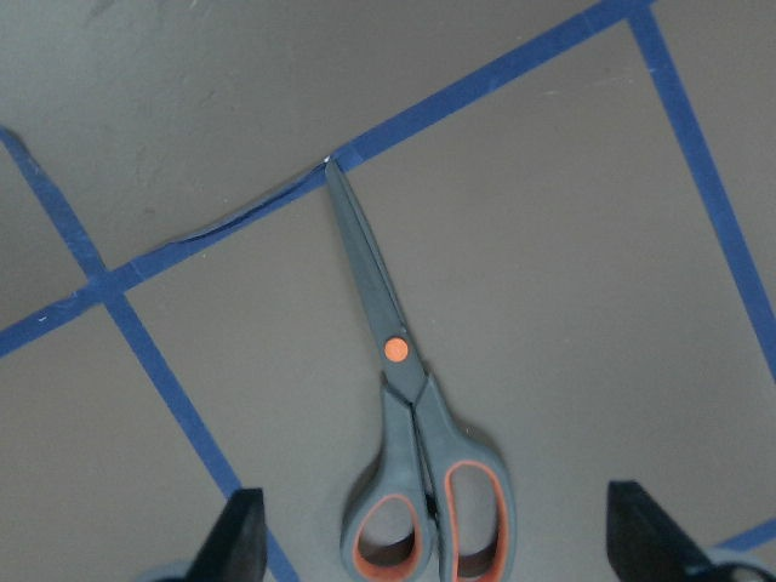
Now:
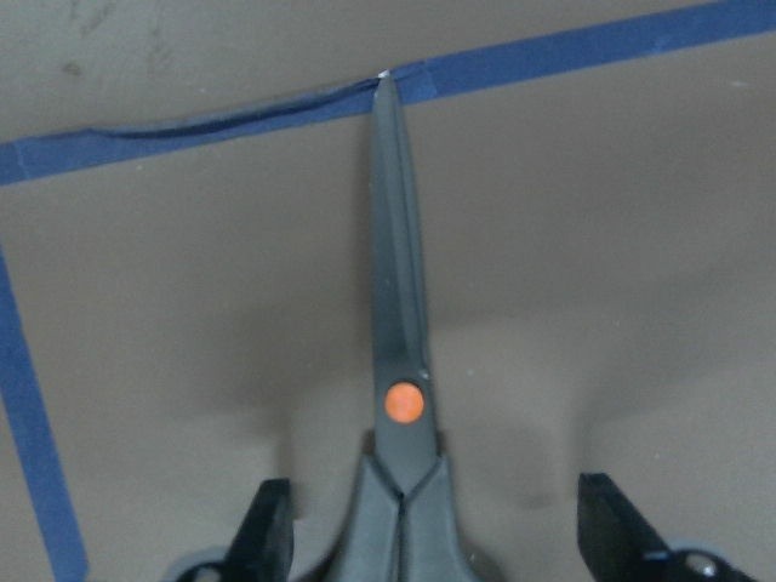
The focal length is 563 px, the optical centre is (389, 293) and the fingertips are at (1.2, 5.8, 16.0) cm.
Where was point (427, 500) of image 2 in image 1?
[426, 402]
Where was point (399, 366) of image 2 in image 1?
[387, 329]
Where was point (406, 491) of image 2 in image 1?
[413, 400]
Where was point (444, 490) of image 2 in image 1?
[435, 394]
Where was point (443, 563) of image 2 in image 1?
[445, 436]
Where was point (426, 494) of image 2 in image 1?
[424, 399]
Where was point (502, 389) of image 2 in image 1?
[455, 325]
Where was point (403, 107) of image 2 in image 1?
[344, 174]
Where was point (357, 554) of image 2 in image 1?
[393, 442]
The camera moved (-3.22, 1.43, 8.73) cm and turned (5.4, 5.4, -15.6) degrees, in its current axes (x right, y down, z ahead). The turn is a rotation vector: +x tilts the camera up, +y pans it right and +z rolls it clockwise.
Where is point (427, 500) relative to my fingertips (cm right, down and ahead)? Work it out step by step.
In image 1: (426, 402)
Lens distortion: small
Corrected for the turn = (426, 402) rotated by (-5.4, -5.4, 15.6) degrees = (335, 457)
Parallax in x = 335 − 427 = -92 px
Pixels from centre = 335 − 389 = -54 px
Depth = (focal length × move right − pixels from centre × move ahead) / parallax = (563 × (-3.22) − (-54) × 8.73) / (-92) = (-1812.86 − (-471.42)) / (-92) = -1341.44 / (-92) = 14.6 cm
Right of the camera = (x − centre x) × depth / focal length = (427 − 389) × 14.6 / 563 = 1.0 cm
Down from the camera = (y − centre y) × depth / focal length = (500 − 293) × 14.6 / 563 = 5.4 cm
Offset = (right, down, depth) − fingertips = (1.0, 5.4, 14.6) − (1.2, 5.8, 16.0) = (-0.2, -0.4, -1.4) cm
Is that point where the fingertips would close? yes
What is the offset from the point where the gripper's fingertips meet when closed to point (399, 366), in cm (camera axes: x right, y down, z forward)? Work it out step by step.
In image 1: (387, 329)
Lens distortion: small
Corrected for the turn = (387, 329) rotated by (-5.4, -5.4, 15.6) degrees = (317, 373)
Parallax in x = 317 − 399 = -82 px
Pixels from centre = 317 − 389 = -72 px
Depth = (focal length × move right − pixels from centre × move ahead) / parallax = (563 × (-3.22) − (-72) × 8.73) / (-82) = (-1812.86 − (-628.56)) / (-82) = -1184.3 / (-82) = 14.4 cm
Right of the camera = (x − centre x) × depth / focal length = (399 − 389) × 14.4 / 563 = 0.3 cm
Down from the camera = (y − centre y) × depth / focal length = (366 − 293) × 14.4 / 563 = 1.9 cm
Offset = (right, down, depth) − fingertips = (0.3, 1.9, 14.4) − (1.2, 5.8, 16.0) = (-0.9, -3.9, -1.6) cm
Is that point where the fingertips would close? no
